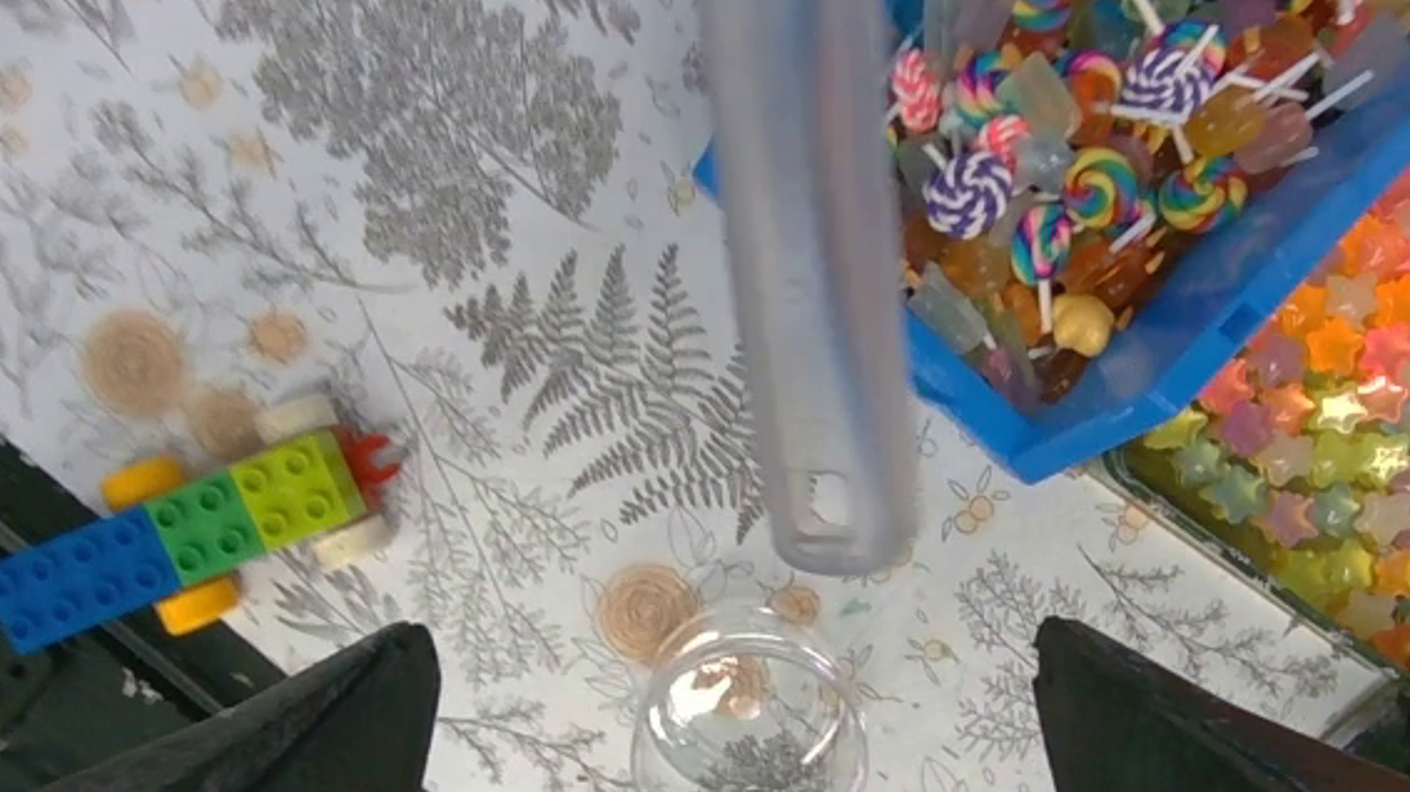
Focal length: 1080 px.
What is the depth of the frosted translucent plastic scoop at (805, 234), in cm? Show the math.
Physical span ~ 2.6 cm
Endpoints: (728, 241), (897, 227)
Span in the image = sqrt((897 - 728)**2 + (241 - 227)**2) = 170 px
Distance = focal length * physical span / span in the image = 1080 * 2.6 / 170 = 16.5 cm
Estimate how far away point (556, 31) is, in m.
0.390
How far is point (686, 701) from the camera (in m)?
0.427
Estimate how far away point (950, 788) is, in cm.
43.4
